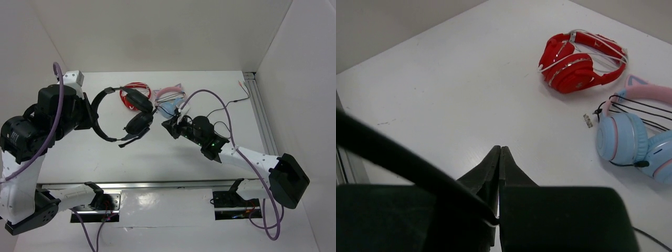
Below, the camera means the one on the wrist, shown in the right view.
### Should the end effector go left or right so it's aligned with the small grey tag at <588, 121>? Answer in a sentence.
From the hand's current position, the small grey tag at <588, 121> is to the right.

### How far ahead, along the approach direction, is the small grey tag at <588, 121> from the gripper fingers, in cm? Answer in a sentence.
The forward distance from the fingertips along the gripper's axis to the small grey tag at <588, 121> is 17.6 centimetres.

